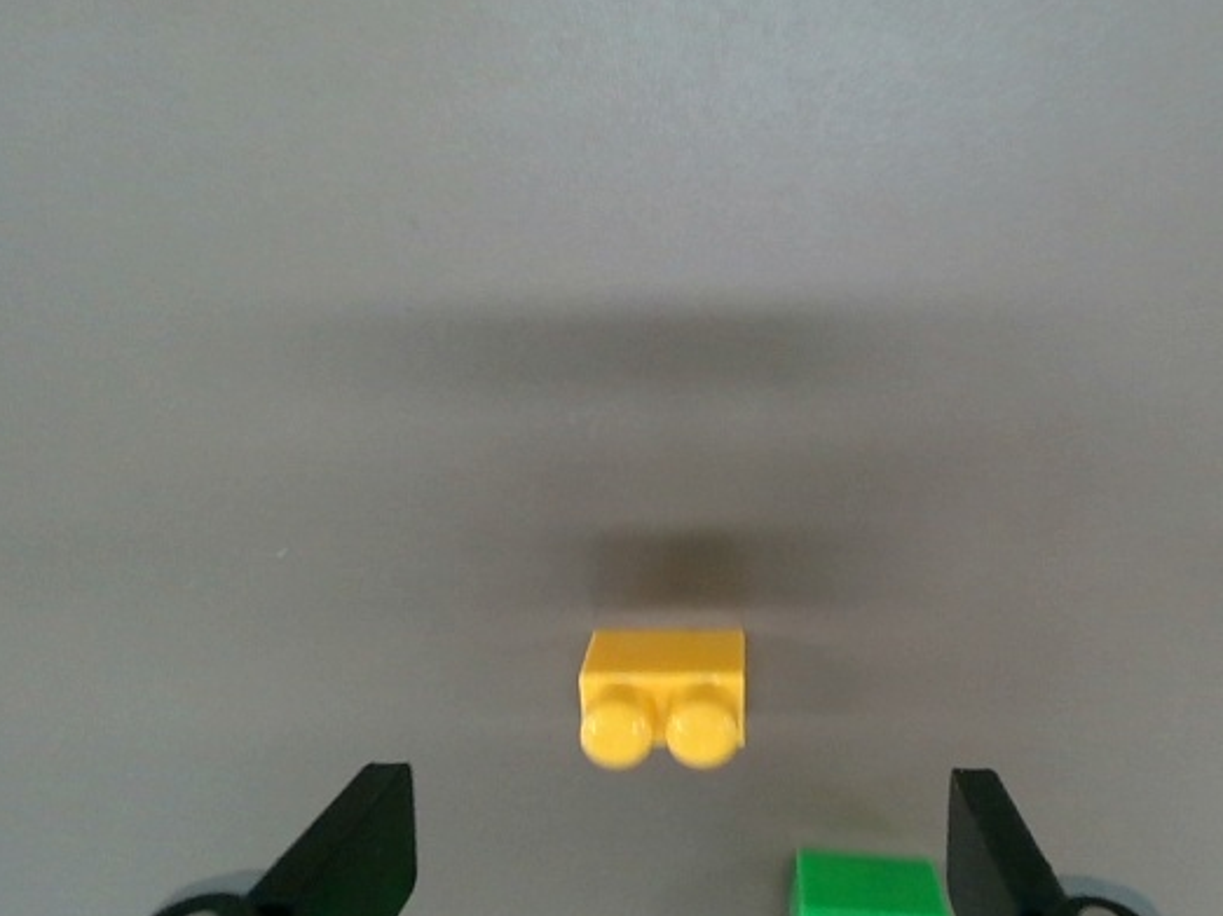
The block at (654, 687) is approximately 6.1 centimeters in width.
From the viewpoint of this photo, the block at (654, 687) is 34.3 centimeters away.
